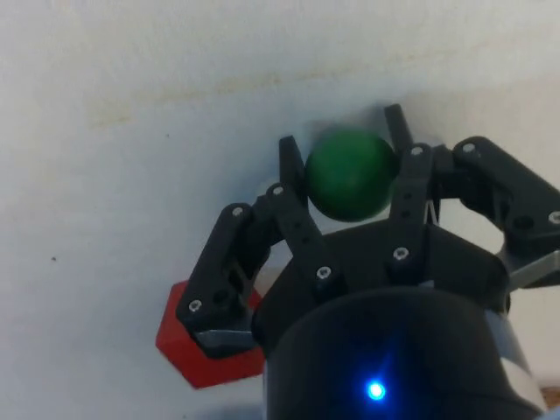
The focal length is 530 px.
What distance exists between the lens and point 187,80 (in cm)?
25.6

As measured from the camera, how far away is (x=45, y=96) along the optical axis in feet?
0.87

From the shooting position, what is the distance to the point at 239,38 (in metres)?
0.24

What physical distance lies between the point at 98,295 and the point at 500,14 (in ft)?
0.94

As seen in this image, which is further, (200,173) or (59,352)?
(59,352)

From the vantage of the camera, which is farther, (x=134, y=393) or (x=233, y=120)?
(x=134, y=393)

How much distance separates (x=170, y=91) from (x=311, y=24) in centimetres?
7.5

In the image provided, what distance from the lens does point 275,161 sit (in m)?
0.28

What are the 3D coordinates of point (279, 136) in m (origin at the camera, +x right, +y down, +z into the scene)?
(-0.001, -0.043, 0.271)

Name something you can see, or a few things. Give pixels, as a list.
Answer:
- red cube [197, 354]
- green ball [350, 175]

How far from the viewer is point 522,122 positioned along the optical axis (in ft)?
0.85

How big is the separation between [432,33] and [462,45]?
15 millimetres

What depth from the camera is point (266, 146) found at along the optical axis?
0.905ft

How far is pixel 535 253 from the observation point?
0.486 feet

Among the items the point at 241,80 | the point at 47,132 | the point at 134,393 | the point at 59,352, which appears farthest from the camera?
the point at 134,393

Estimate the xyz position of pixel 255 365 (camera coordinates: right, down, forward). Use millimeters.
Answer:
(-16, 86, 313)

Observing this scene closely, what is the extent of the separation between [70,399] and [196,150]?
27.3cm

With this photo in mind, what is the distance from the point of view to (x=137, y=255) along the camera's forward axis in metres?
0.33
